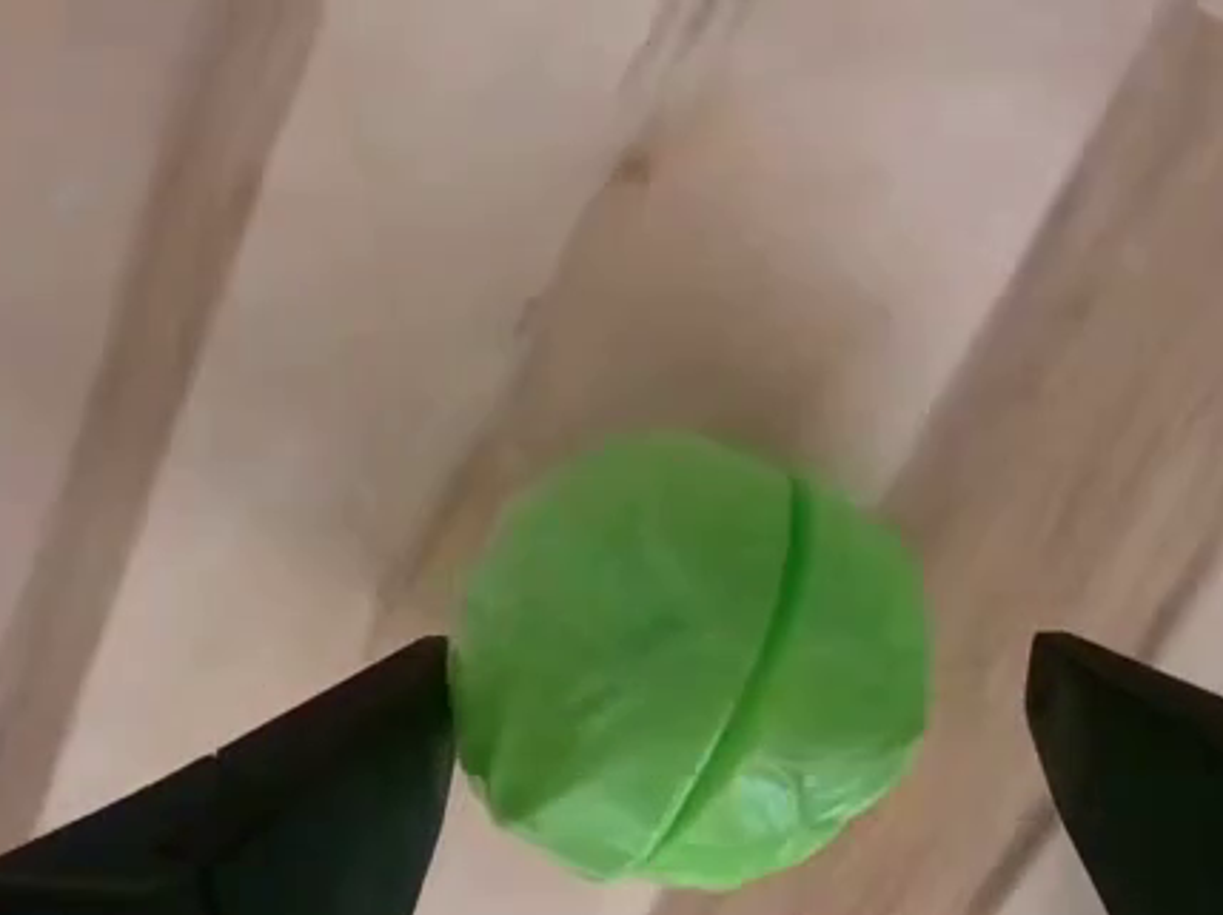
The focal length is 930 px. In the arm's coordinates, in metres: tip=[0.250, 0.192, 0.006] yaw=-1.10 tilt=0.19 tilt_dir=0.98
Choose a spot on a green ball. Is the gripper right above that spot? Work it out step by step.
Green ball: at (694, 657)
Where the gripper would land: (756, 670)
Gap right in the picture ≈ -0.006 m
Gap up in the picture ≈ 0.008 m
Picture right, in the arm's axes = (cos(yaw), sin(yaw)) = (cos(-1.10), sin(-1.10)) = (0.454, -0.891)
Picture up, in the arm's axes = (-sin(yaw), cos(yaw)) = (0.891, 0.454)
Move = gap right × picture right + gap up × picture up = -0.006 × (0.454, -0.891) + 0.008 × (0.891, 0.454) = (0.004, 0.009) m
Target = tip + move = (0.250, 0.192) + (0.004, 0.009) = (0.254, 0.201) m
Length of the move = √(0.004² + 0.009²) = 0.010 m
Lined up (within 0.02 m)? 0.010 < 0.02, so yes
